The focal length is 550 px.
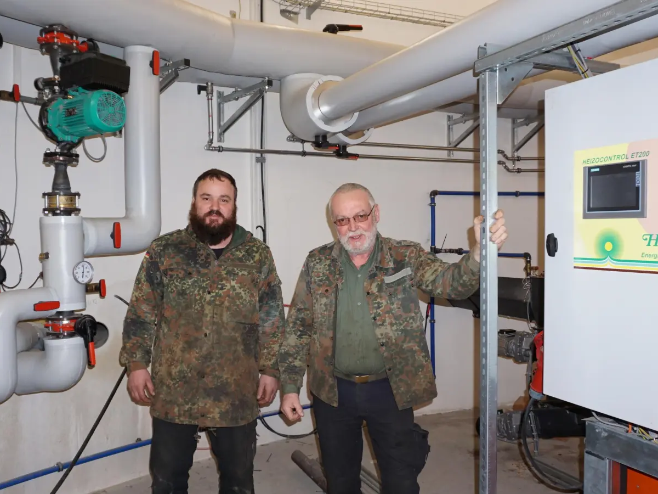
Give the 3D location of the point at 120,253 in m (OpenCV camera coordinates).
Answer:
(-0.98, 0.03, 2.54)

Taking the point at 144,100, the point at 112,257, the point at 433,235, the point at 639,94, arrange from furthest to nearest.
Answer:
1. the point at 433,235
2. the point at 112,257
3. the point at 144,100
4. the point at 639,94

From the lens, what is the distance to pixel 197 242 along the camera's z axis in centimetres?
225

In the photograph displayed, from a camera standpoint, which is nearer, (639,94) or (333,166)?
(639,94)

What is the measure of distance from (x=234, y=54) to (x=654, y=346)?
2.16 m

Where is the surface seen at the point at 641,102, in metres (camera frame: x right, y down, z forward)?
(0.80, -0.37, 1.44)

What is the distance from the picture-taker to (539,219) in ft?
15.0

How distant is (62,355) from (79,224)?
21.1 inches

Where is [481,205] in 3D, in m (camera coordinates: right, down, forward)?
(0.46, -0.13, 1.69)

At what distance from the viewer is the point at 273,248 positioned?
351 cm

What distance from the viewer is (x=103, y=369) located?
114 inches

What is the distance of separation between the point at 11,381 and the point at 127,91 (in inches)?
50.8

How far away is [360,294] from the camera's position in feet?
6.81

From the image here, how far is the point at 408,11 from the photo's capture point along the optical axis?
3963 mm

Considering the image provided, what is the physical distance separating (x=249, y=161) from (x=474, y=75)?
1.90 metres

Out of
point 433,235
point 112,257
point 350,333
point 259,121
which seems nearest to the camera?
point 350,333

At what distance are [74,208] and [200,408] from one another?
0.97 meters

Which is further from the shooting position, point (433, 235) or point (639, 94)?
point (433, 235)

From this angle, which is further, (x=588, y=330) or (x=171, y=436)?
(x=171, y=436)

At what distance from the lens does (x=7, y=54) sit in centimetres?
252

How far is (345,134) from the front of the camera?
10.5 feet

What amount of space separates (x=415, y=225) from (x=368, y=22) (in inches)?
58.0

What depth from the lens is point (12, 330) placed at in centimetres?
206
